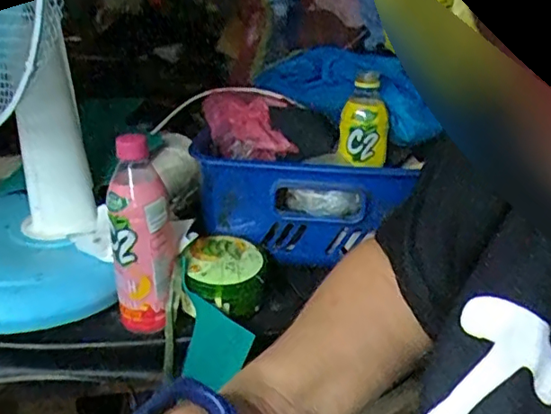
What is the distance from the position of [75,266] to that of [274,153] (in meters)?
0.272

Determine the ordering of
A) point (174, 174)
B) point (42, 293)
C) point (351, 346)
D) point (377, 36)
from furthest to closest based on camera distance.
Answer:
point (377, 36) > point (174, 174) > point (42, 293) > point (351, 346)

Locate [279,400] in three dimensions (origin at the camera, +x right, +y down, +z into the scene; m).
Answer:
(0.002, 0.100, 0.298)

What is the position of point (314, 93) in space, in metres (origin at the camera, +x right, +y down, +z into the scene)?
(0.052, -0.152, 0.767)

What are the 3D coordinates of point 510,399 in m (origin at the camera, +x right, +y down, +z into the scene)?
(0.086, 0.070, 0.208)

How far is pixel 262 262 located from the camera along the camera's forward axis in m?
0.630

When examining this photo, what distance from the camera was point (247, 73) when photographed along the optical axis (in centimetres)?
92.1

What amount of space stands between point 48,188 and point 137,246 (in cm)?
22.3

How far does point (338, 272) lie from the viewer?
1.345 feet

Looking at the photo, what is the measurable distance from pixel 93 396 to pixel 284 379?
37.6 centimetres

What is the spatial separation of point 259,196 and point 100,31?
73.2 centimetres

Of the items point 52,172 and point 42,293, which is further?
point 52,172

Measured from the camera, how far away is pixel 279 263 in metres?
0.699

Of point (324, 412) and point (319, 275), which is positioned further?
point (319, 275)

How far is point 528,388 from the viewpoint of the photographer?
20.4cm

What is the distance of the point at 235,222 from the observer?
0.675m

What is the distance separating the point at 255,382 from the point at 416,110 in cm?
49.8

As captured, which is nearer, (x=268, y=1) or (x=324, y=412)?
(x=324, y=412)

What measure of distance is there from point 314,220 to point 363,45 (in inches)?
15.51

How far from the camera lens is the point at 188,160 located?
0.793 meters

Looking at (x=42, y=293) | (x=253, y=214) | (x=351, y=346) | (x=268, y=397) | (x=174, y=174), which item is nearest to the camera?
(x=268, y=397)

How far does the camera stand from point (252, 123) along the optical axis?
0.705 meters

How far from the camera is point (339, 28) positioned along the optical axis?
911 mm
